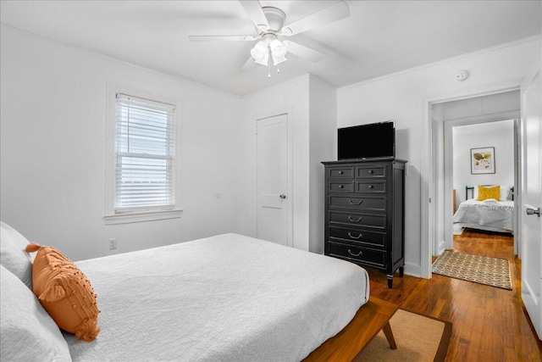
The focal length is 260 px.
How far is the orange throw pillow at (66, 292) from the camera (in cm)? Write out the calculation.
Edges: (27, 245), (97, 335)
True size ≈ 40.2 cm
Size in the image = √((97 - 27)² + (335 - 245)²) = 114 px
Depth = focal length · true size / size in the image = 260 · 40.2 / 114 = 91.7 cm
